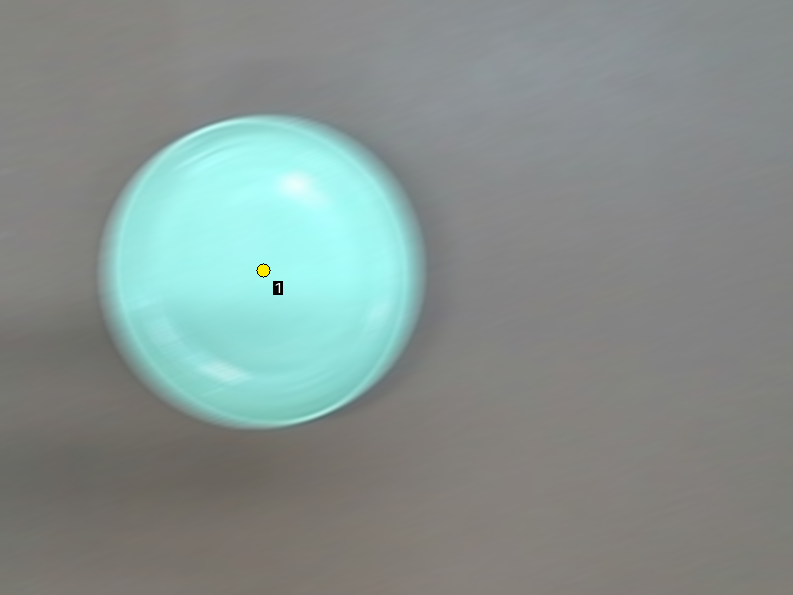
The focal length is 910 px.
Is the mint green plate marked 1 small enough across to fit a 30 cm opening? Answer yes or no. yes
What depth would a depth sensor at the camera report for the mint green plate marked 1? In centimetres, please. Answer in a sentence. From where the picture was taken, the mint green plate marked 1 is about 60.0 cm away.
